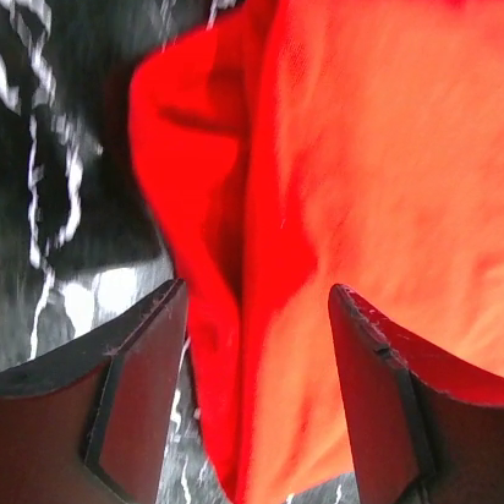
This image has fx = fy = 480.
L/R of the red cloth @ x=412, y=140 w.r.t. gripper	Right.
distance camera to the red cloth	16.7 cm.
